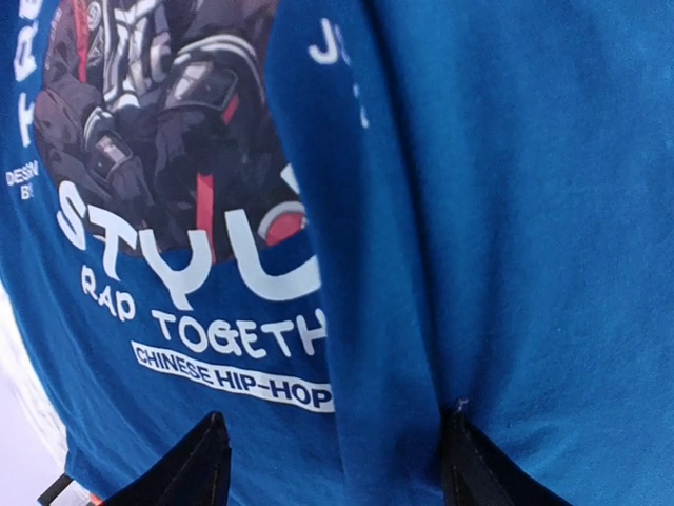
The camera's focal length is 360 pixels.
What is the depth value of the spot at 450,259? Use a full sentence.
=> The range from the camera to the spot at 450,259 is 7.9 cm.
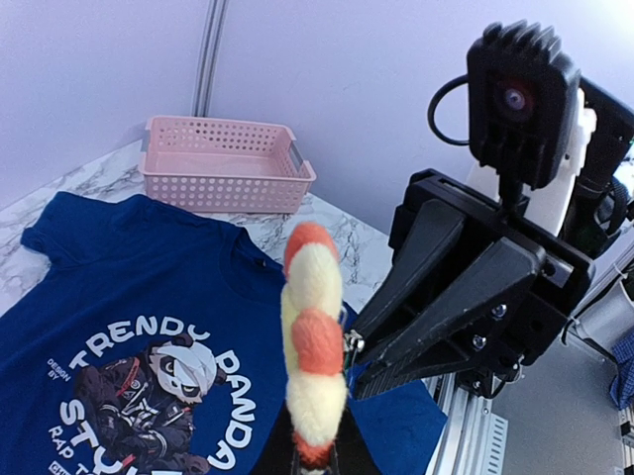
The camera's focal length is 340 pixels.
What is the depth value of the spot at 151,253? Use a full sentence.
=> The range from the camera to the spot at 151,253 is 44.7 cm.
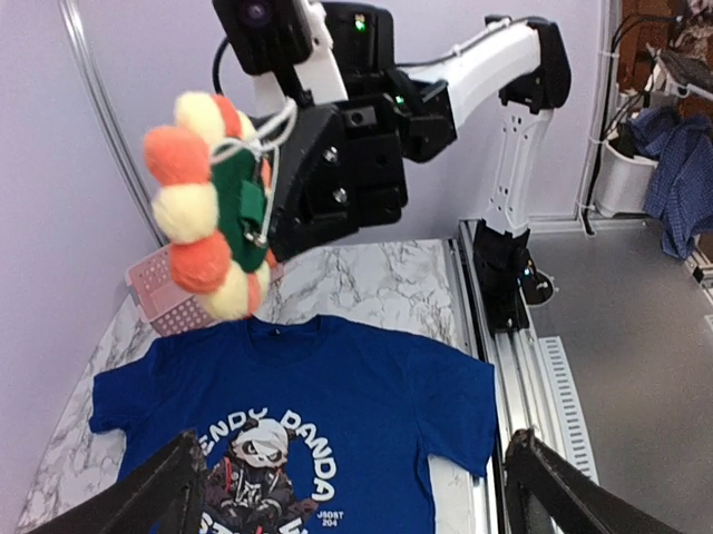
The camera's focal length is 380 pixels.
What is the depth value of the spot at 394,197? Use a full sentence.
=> The range from the camera to the spot at 394,197 is 20.0 cm.
